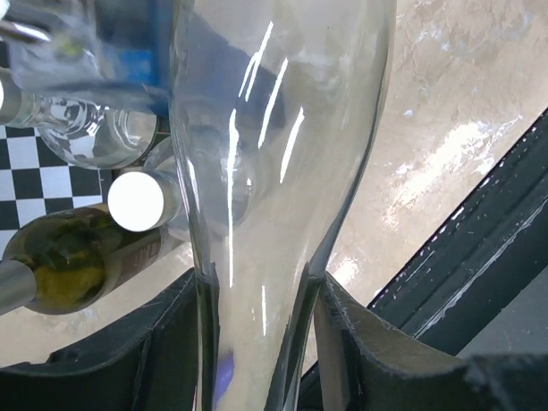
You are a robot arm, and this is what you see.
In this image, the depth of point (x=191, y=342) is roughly 11.6 centimetres.
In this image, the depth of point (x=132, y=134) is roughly 31.6 centimetres.
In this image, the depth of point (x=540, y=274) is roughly 41.0 centimetres.
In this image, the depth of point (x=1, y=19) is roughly 15.6 centimetres.
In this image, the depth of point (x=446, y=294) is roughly 42.6 centimetres.
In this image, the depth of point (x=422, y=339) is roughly 43.4 centimetres.
